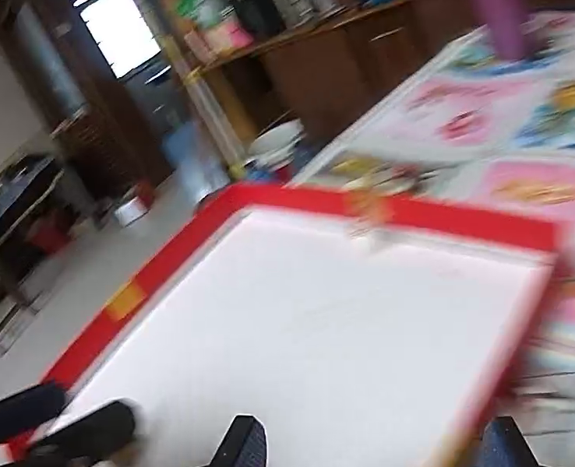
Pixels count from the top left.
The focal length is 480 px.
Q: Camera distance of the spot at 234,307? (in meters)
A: 0.30m
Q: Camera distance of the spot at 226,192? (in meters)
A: 0.38m
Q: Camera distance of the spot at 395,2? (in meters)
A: 1.35m
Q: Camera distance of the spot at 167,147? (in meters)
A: 3.92m
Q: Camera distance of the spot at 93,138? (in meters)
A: 3.78m
